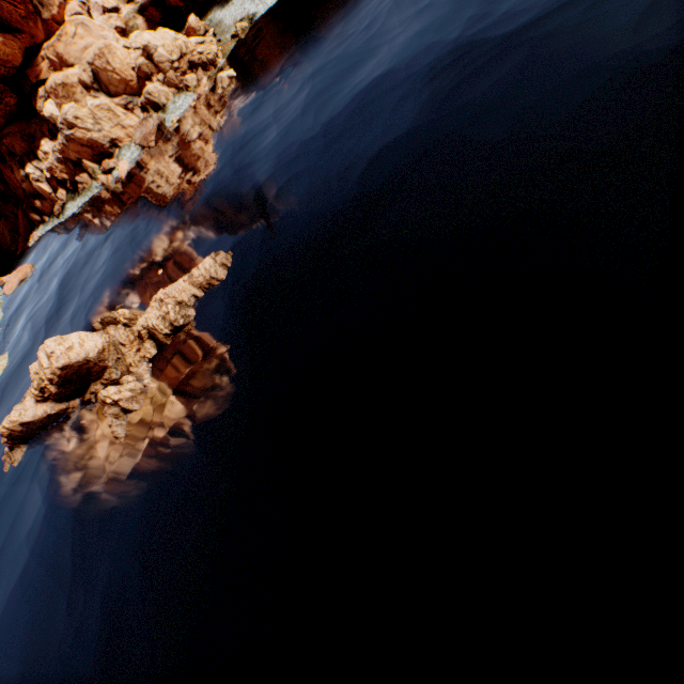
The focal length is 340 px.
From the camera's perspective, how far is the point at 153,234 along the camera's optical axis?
2439 cm

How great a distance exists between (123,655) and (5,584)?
359 inches

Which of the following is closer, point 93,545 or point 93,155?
point 93,545

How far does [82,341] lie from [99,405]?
11.2ft

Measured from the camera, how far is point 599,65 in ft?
33.8

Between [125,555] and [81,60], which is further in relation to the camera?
[81,60]

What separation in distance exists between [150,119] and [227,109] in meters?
13.3

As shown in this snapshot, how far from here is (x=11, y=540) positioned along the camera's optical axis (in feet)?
50.7

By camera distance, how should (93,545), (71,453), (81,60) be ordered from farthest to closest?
(81,60), (71,453), (93,545)

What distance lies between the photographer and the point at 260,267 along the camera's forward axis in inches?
587

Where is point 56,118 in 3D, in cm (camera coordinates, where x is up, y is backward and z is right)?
(2686, -4103, -3430)

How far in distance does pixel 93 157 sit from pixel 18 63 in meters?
14.2

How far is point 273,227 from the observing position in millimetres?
15945

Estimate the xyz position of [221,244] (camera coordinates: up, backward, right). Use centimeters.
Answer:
(514, -1797, -632)

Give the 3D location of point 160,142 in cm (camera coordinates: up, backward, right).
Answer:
(2140, -3672, -1945)

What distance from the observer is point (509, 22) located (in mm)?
13625

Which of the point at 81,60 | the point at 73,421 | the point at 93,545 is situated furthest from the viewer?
the point at 81,60

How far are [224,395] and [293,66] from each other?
2563 centimetres

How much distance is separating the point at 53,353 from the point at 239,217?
446 inches

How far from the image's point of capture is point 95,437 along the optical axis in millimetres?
15688

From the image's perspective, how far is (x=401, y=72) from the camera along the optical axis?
1634 centimetres

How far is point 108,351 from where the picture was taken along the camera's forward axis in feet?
57.9

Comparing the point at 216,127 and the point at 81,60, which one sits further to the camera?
the point at 81,60
